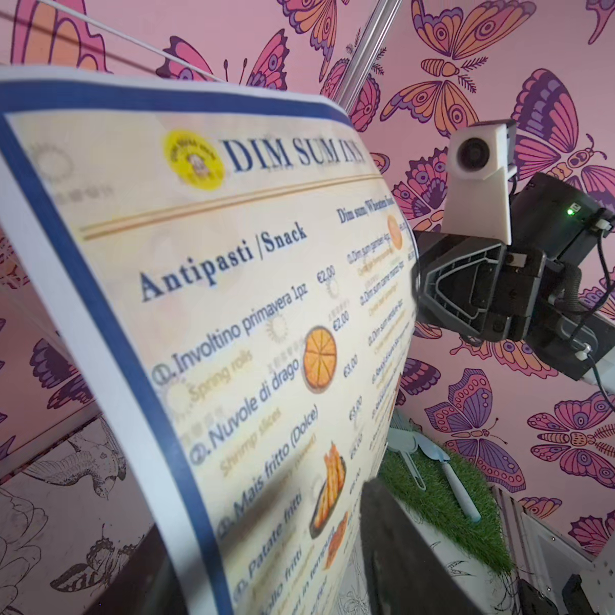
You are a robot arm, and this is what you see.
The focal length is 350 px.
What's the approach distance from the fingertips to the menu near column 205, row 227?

0.6 inches.

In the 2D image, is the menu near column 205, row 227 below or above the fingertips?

Above.

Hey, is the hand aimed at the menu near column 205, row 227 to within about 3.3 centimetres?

No.

